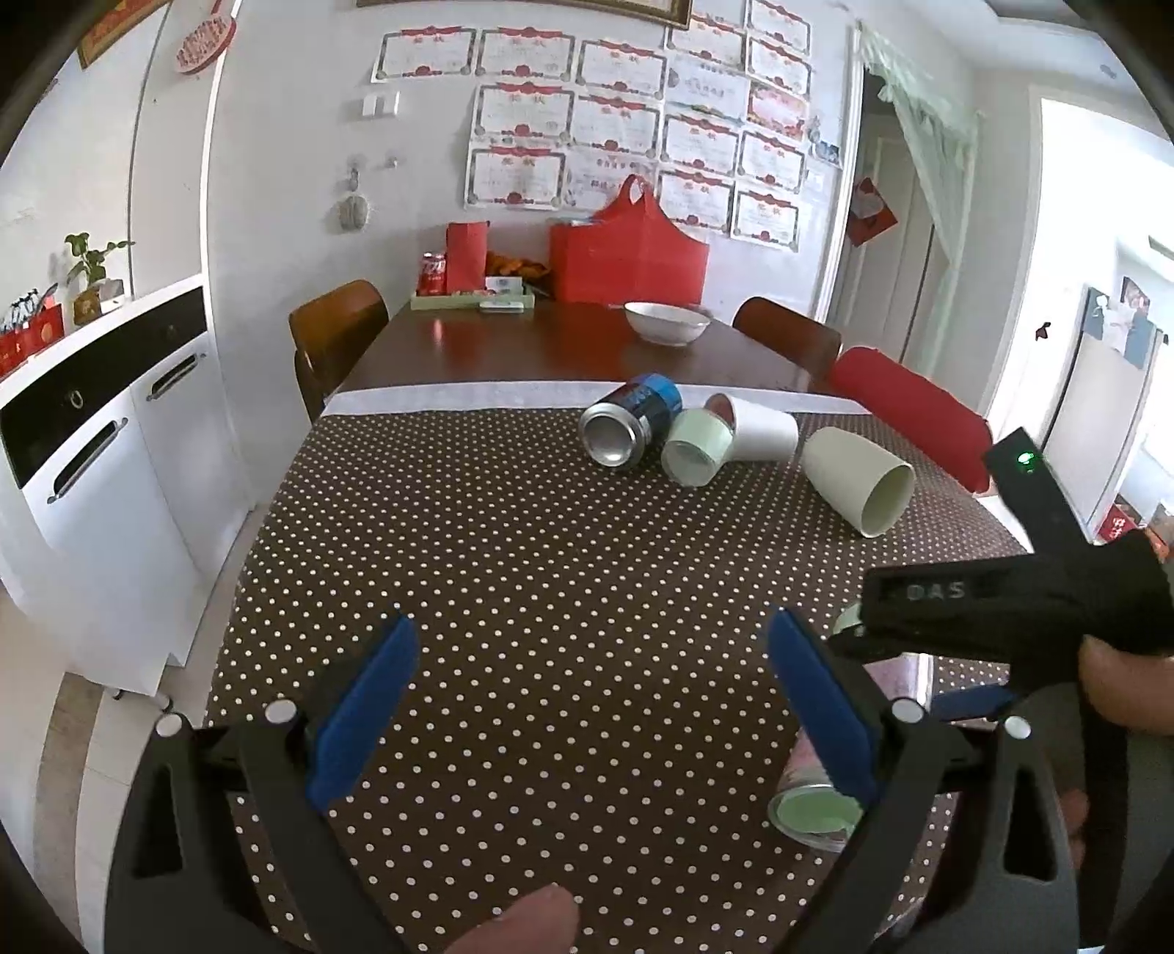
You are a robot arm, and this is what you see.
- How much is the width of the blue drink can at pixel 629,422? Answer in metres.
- 0.063 metres
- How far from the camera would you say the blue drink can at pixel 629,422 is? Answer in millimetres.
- 389 millimetres
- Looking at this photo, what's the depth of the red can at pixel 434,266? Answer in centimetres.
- 98.6 centimetres
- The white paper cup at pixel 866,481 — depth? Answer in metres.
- 0.346 metres
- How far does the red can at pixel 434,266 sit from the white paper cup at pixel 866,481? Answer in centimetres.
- 105.8 centimetres
